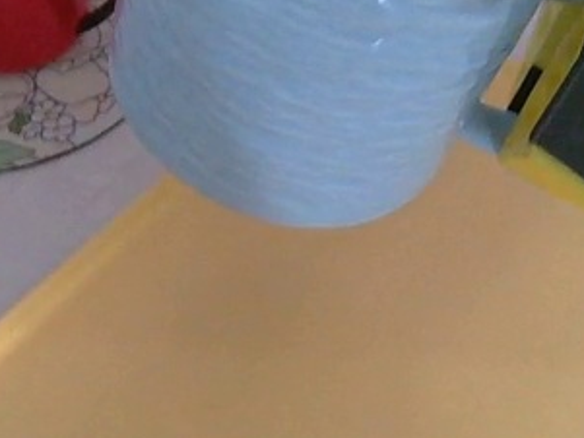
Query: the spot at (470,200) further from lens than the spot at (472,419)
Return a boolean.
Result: True
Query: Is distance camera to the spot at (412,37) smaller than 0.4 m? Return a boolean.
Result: True
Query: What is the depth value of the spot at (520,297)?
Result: Approx. 0.320 m
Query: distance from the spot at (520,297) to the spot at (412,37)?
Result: Approx. 0.200 m
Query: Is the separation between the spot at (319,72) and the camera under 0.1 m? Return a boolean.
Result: False
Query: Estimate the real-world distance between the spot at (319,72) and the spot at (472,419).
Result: Approx. 0.186 m
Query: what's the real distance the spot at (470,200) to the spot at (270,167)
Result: Approx. 0.187 m
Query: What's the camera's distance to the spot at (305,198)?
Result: Approx. 0.187 m
